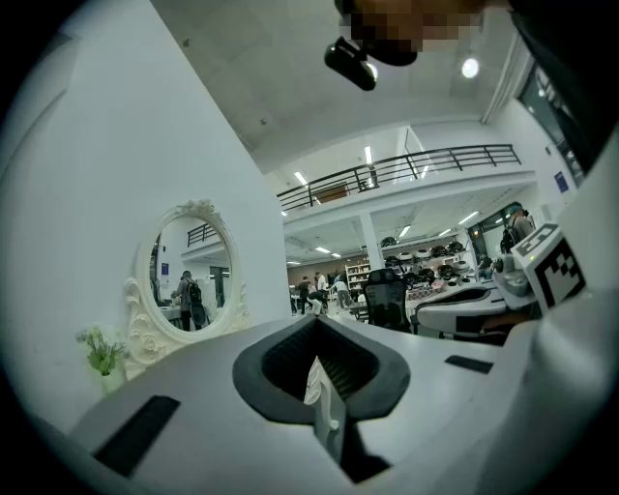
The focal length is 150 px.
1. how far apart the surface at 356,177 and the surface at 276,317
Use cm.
~321.1 cm
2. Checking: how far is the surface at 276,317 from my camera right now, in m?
~1.090 m
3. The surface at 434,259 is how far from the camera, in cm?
~230.0 cm
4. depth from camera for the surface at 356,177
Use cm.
~307.8 cm
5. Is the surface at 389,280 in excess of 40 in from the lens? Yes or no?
Yes
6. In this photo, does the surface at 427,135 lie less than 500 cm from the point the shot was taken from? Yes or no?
Yes
